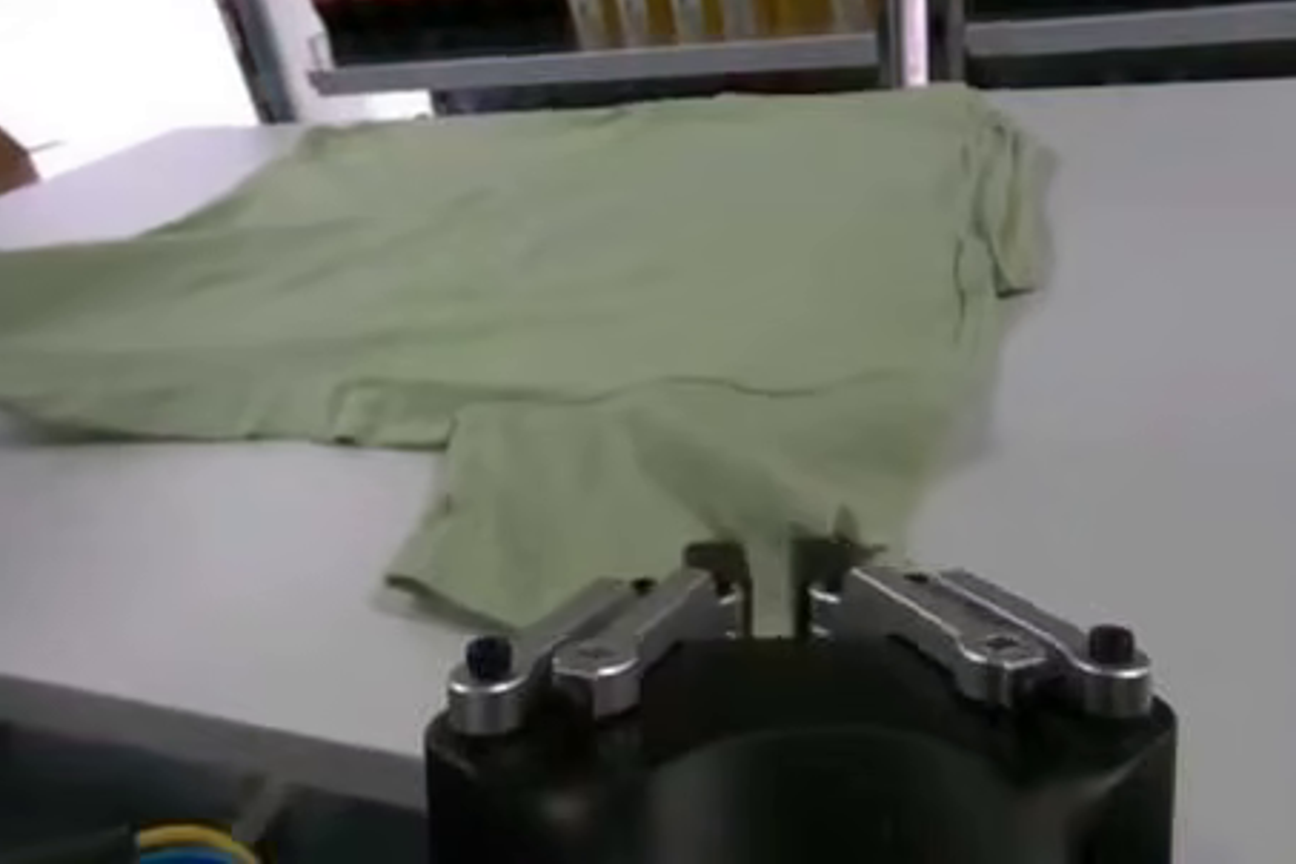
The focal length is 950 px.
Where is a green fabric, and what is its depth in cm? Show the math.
Pixel: (656, 298)
Opposite edges: (1, 408), (996, 331)
Apparent size = sqrt((996 - 1)^2 + (408 - 331)^2) = 998 px
Actual size ≈ 43.4 cm
Distance = focal length * actual size / apparent size = 950 * 43.4 / 998 = 41.3 cm
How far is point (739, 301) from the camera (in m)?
0.45
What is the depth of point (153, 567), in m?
0.33
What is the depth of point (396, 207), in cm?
62.2
